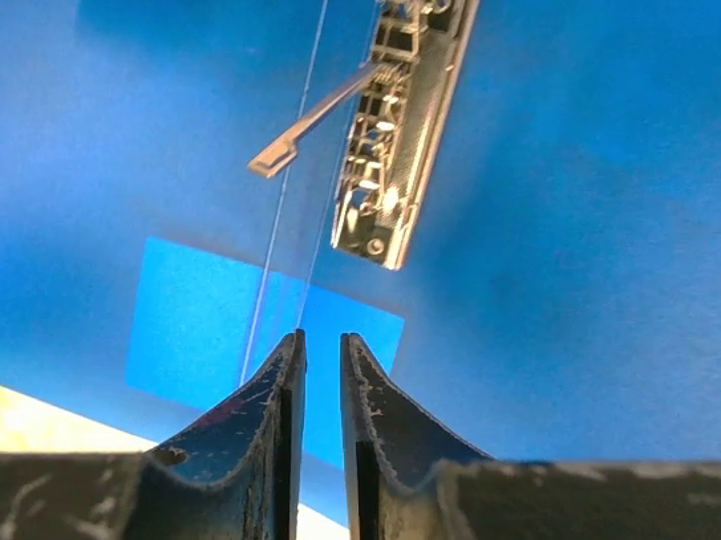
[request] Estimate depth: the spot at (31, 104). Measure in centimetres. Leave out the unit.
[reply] 25.5
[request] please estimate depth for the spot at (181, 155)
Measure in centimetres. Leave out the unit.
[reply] 23.7
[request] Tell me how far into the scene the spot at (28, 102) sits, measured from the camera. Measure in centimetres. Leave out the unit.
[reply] 25.6
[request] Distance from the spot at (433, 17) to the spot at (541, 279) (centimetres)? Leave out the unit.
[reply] 9.8
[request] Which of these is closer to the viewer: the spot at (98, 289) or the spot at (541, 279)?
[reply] spot at (541, 279)
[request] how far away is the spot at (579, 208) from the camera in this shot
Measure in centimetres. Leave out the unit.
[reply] 19.7
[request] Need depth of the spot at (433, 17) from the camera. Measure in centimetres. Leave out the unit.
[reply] 19.6
